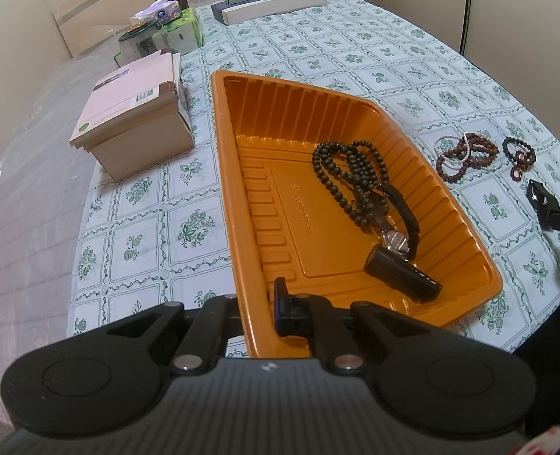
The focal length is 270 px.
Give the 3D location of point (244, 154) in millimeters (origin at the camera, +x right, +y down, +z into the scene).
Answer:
(-35, -72, 263)

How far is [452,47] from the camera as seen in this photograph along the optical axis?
1115 millimetres

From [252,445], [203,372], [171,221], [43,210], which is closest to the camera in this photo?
[252,445]

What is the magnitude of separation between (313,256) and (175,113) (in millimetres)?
277

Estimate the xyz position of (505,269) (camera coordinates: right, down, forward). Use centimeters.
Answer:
(24.0, 4.7, 21.7)

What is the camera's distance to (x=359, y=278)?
0.708ft

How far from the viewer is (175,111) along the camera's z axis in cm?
33.6

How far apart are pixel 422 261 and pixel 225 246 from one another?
20.0cm

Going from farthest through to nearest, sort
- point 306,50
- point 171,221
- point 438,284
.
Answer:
point 306,50
point 171,221
point 438,284

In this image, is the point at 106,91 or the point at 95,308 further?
the point at 106,91

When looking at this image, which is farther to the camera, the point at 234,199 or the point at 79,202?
the point at 79,202

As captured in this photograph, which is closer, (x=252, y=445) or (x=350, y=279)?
(x=252, y=445)

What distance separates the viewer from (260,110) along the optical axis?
0.882 ft

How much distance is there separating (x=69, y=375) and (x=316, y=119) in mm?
304

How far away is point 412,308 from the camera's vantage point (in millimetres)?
201

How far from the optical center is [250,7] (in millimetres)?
670

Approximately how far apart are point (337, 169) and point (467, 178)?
7.15 inches

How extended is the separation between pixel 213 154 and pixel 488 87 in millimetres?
560

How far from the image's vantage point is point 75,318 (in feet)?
0.868

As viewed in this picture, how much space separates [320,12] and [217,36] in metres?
0.338

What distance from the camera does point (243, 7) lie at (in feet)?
2.169

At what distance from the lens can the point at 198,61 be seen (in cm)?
56.8

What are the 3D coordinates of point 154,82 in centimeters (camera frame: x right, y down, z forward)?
(-18.5, -21.5, 33.5)
